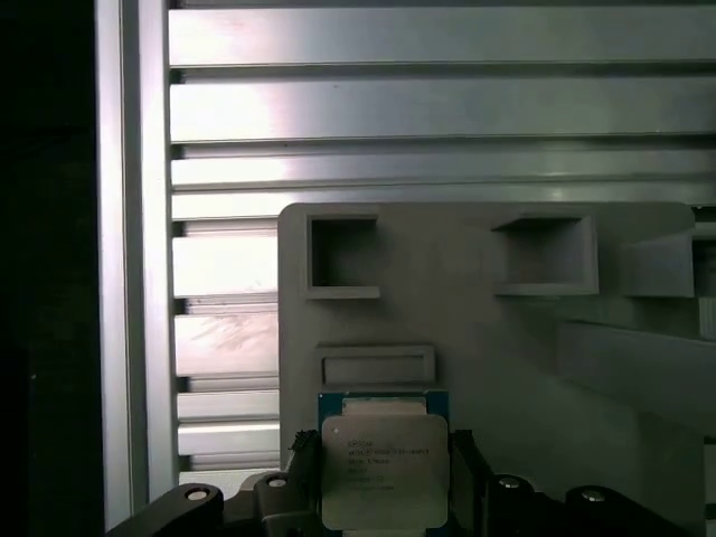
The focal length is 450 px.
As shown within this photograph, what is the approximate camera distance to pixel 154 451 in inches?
8.79

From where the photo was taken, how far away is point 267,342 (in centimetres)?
22.7

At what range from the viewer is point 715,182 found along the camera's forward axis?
238 mm

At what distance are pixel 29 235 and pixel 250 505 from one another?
120.8cm

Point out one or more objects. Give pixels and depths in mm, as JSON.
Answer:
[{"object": "cpu", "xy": [384, 471], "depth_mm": 149}]

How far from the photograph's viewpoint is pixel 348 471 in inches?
5.87

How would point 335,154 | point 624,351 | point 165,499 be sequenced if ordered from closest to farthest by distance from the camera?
point 165,499 < point 624,351 < point 335,154

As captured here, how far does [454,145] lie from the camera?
0.234 metres

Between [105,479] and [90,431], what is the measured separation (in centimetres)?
99.6

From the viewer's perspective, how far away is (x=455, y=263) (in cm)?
22.5

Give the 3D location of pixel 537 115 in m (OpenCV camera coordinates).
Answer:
(0.096, -0.085, 0.234)

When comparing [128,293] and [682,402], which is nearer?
[682,402]

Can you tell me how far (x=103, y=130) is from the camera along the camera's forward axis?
0.226m

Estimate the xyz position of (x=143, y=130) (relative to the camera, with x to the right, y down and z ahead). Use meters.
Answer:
(-0.110, -0.075, 0.227)

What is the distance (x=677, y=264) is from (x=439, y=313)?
107mm

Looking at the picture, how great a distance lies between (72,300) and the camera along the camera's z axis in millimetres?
1046

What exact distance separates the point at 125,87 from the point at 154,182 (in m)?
0.052

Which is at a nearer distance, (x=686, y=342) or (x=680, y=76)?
(x=686, y=342)
